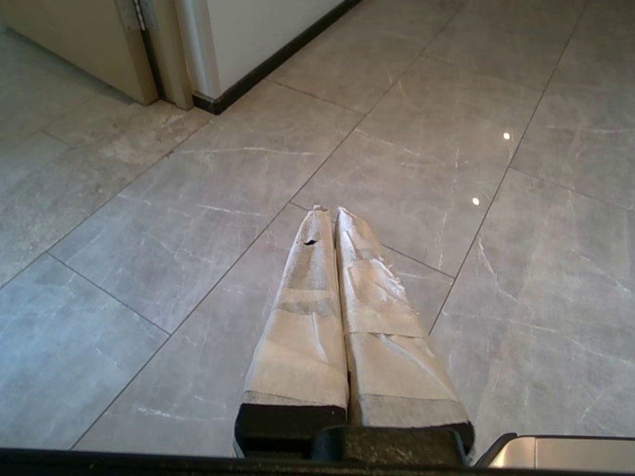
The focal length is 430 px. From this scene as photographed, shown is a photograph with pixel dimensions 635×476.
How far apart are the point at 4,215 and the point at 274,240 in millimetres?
653

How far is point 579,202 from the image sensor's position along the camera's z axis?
3.543 feet

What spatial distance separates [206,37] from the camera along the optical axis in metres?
1.10

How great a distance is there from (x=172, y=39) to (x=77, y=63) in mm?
489

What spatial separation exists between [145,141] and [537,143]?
1.08 metres

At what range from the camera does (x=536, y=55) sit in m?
1.54

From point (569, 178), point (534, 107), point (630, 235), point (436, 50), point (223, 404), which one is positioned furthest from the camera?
point (436, 50)

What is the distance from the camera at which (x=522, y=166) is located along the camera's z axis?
115.8cm

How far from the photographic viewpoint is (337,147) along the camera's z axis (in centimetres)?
117.8

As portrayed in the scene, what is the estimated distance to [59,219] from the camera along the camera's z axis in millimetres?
974

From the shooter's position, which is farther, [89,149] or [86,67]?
[86,67]

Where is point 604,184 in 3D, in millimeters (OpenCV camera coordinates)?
(719, -134, 1126)

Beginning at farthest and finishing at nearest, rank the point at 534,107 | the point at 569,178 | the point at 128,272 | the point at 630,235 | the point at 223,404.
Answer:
the point at 534,107
the point at 569,178
the point at 630,235
the point at 128,272
the point at 223,404

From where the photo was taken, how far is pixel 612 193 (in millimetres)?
1106

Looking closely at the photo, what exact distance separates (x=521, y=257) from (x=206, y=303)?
0.68 metres

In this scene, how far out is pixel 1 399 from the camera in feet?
2.32

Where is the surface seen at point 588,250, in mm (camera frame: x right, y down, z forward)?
(597, 28, 986)

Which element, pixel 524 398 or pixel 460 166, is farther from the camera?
pixel 460 166

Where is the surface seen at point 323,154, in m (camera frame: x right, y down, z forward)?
(0.013, -0.223, 1.156)

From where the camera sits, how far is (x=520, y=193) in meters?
1.09

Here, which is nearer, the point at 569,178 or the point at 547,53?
the point at 569,178

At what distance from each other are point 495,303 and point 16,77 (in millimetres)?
1580

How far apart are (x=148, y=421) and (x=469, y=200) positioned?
847mm
